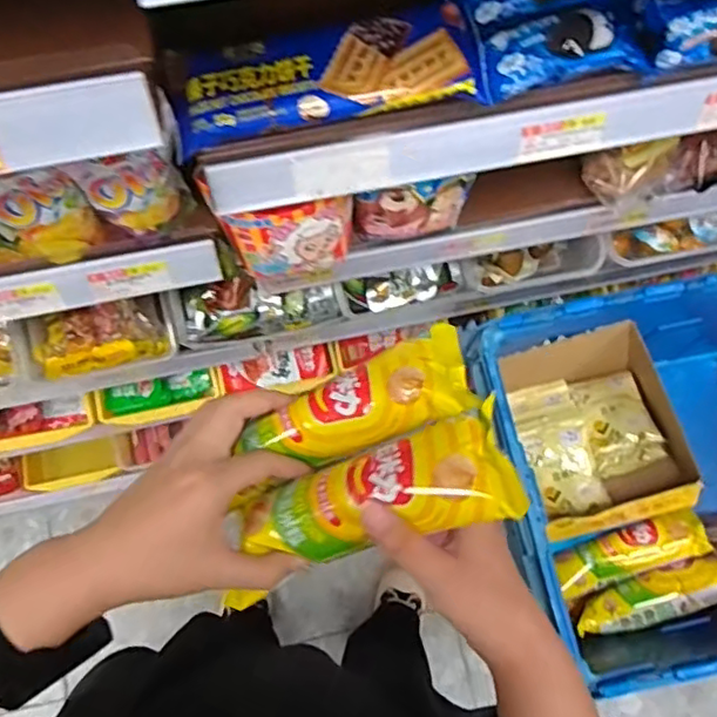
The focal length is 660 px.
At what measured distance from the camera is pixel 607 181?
60.8 cm

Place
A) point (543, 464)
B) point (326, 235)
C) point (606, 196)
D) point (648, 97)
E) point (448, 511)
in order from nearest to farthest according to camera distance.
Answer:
point (448, 511)
point (648, 97)
point (326, 235)
point (606, 196)
point (543, 464)

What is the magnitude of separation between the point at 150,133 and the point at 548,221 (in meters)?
0.41

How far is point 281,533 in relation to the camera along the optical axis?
0.41 m

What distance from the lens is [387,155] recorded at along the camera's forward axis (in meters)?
0.47

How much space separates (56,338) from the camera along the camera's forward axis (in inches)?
27.46

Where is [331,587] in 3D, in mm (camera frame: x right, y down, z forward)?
(-57, 485, 1399)

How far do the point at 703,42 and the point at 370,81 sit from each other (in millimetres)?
234

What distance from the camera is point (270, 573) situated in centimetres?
40.8

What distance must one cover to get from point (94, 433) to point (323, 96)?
0.72 m

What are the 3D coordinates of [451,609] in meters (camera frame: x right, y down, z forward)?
(0.054, 0.147, 0.386)

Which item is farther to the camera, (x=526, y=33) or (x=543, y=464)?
(x=543, y=464)

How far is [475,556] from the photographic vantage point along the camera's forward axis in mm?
391

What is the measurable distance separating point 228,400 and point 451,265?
0.41m

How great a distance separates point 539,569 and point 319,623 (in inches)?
31.90

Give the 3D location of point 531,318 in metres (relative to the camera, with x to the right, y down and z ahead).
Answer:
(0.199, -0.046, 0.761)

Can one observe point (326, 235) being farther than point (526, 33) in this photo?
Yes

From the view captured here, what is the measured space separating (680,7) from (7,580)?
556 millimetres

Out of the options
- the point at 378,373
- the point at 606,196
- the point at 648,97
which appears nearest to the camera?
the point at 378,373

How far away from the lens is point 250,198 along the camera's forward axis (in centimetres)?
47.3

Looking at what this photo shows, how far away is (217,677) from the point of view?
54.0 cm

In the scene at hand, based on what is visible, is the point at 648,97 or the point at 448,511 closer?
the point at 448,511

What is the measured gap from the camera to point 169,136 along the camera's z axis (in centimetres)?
45.3
